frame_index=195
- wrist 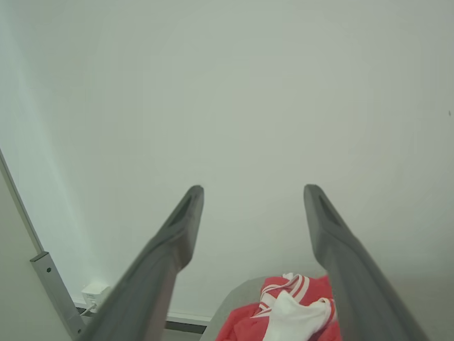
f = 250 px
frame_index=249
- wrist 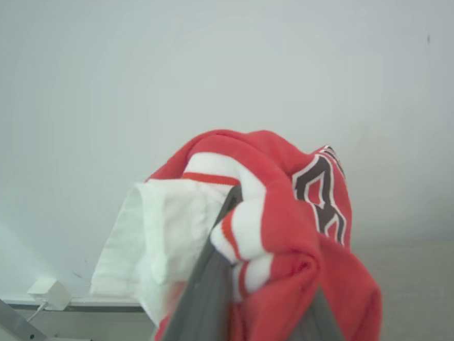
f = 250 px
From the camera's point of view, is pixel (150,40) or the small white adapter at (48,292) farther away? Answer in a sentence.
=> Between the small white adapter at (48,292) and pixel (150,40), the one lying at greater depth is the small white adapter at (48,292).
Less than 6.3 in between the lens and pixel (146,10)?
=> No.
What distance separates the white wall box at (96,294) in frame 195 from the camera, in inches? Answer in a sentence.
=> The white wall box at (96,294) in frame 195 lies at roughly 31.3 in from the camera.
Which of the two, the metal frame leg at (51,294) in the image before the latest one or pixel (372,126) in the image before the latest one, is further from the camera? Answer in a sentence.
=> Of the metal frame leg at (51,294) in the image before the latest one and pixel (372,126) in the image before the latest one, the one with the larger depth is the metal frame leg at (51,294) in the image before the latest one.
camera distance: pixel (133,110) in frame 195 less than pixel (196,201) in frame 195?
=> No.
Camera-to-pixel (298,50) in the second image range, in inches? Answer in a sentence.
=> Pixel (298,50) in the second image lies at roughly 13.3 in from the camera.
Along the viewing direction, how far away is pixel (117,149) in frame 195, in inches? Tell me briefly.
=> The depth of pixel (117,149) in frame 195 is 26.8 in.
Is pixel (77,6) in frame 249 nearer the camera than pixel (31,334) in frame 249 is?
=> Yes.
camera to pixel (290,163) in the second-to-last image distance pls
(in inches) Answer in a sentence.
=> The distance between the lens and pixel (290,163) in the second-to-last image is 20.6 in.
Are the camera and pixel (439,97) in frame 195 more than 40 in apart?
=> No.
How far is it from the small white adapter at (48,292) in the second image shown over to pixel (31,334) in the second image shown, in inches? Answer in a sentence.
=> The small white adapter at (48,292) in the second image shown and pixel (31,334) in the second image shown are 4.3 in apart.
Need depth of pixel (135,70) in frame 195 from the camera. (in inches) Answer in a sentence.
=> From the lens, pixel (135,70) in frame 195 is about 23.9 in away.
